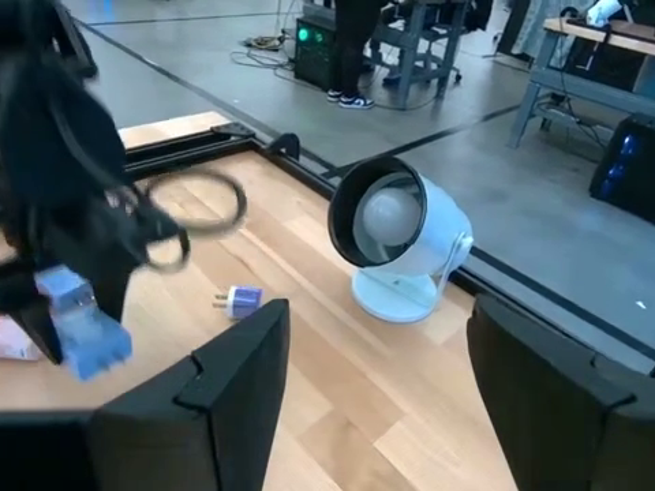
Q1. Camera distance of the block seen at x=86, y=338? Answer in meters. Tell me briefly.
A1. It's 0.36 m away.

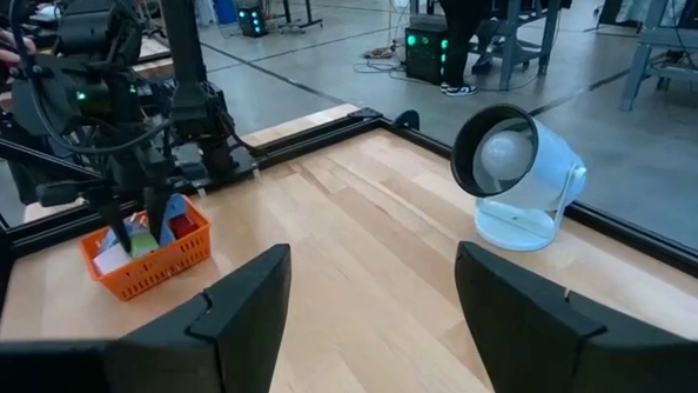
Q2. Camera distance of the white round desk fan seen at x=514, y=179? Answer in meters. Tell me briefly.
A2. It's 0.45 m away.

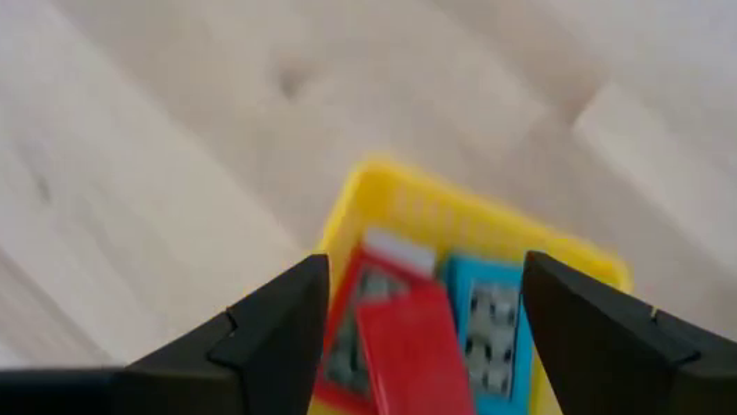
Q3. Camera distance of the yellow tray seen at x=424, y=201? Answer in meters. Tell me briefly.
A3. It's 0.17 m away.

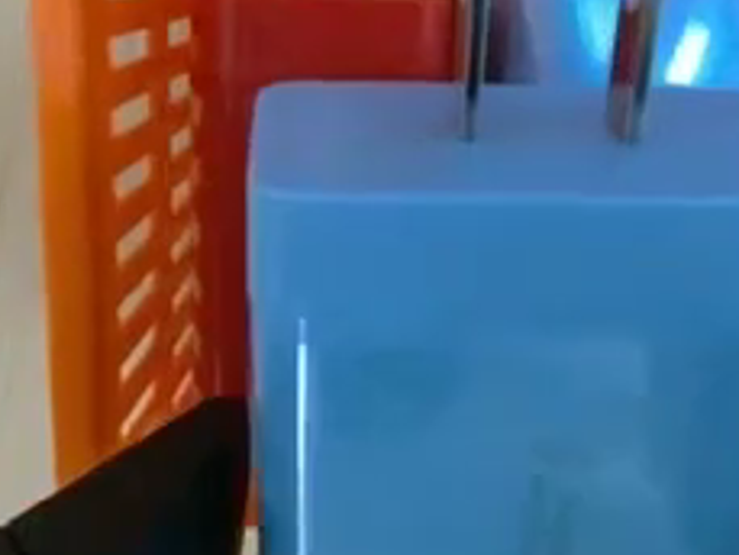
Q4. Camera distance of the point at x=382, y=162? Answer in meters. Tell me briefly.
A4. It's 0.08 m away.

